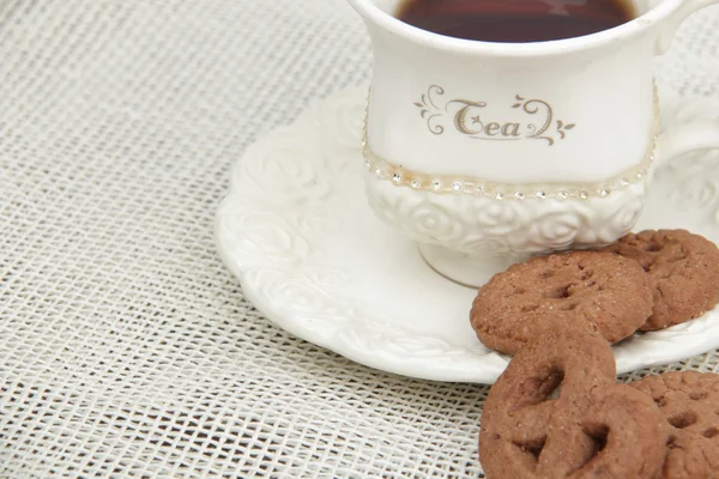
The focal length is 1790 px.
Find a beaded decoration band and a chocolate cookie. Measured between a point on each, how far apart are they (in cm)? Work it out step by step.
Beaded decoration band: at (508, 188), depth: about 50.0 cm
Chocolate cookie: at (561, 297), depth: about 49.6 cm
Offset in the image plane: about 3.4 cm
Depth offset = 50.0 - 49.6 = 0.4 cm
Straight-line distance = sqrt(offset in the image plane^2 + depth offset^2) = sqrt(3.4^2 + 0.4^2) = 3.4 cm
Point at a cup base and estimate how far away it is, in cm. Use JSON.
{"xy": [463, 265], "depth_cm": 53.5}
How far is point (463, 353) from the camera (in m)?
0.497
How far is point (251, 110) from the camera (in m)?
0.650
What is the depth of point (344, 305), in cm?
52.5
